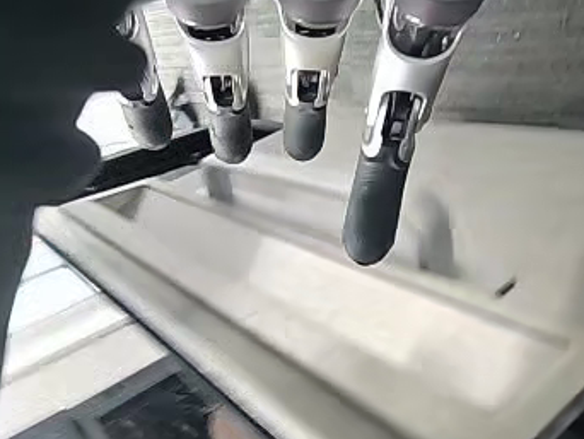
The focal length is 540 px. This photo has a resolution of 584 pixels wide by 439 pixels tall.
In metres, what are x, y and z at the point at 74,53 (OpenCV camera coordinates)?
(-0.021, -0.016, 0.052)

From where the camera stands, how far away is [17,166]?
0.052 meters

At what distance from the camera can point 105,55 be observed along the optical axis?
5.7 cm

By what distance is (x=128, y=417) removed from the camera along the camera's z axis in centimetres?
47.8

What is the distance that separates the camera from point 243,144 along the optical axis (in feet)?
0.645

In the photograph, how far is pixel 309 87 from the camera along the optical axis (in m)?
0.170

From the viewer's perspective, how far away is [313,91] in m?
0.171

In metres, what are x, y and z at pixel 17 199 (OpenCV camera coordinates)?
(-0.028, -0.002, 0.053)

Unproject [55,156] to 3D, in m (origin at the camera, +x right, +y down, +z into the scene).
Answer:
(-0.025, -0.007, 0.056)

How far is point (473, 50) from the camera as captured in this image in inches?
28.27

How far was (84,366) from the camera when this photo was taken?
21.66 inches

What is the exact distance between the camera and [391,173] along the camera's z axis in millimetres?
136
